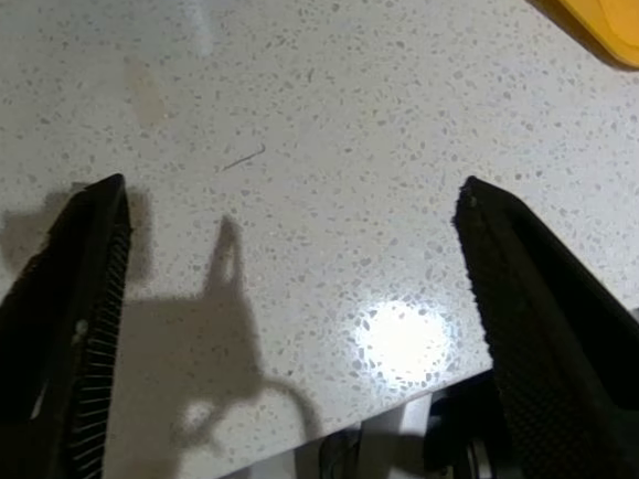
(1) Can you measure the spot at pixel <422, 124> to the spot at pixel <618, 35>? (Unit: cm) Format: JSON
Solution: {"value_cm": 11}
(2) Can you measure the spot at pixel <264, 272> to the spot at pixel <392, 88>? (Unit: cm) Format: JSON
Solution: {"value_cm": 12}
(3) Can you measure the spot at pixel <625, 11> to the spot at pixel <331, 231>? (Unit: cm) Format: JSON
Solution: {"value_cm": 20}
(4) Checking: how far is the spot at pixel <392, 88> from my camera right now? (Unit: cm) Format: JSON
Solution: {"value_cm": 40}
(5) Find the distance between the spot at pixel <618, 35> and the camera. (Unit: cm) Format: JSON
Solution: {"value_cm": 40}
(6) Tell me how far into the scene the spot at pixel <331, 231> sits, measured from the camera. (Unit: cm) Format: JSON
Solution: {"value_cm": 39}
